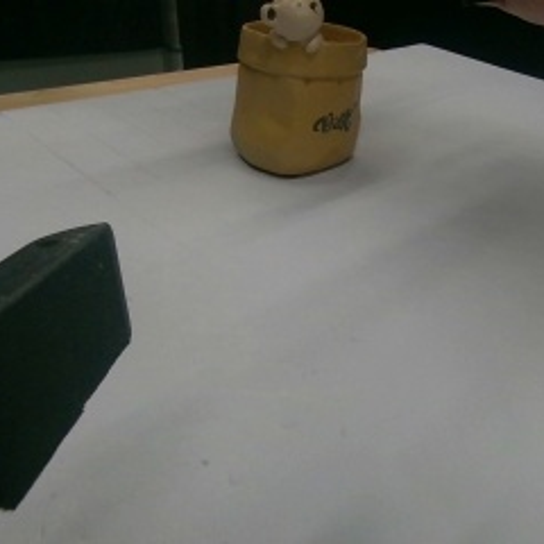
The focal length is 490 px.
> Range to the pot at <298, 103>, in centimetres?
28.2
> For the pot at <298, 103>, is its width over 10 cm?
no
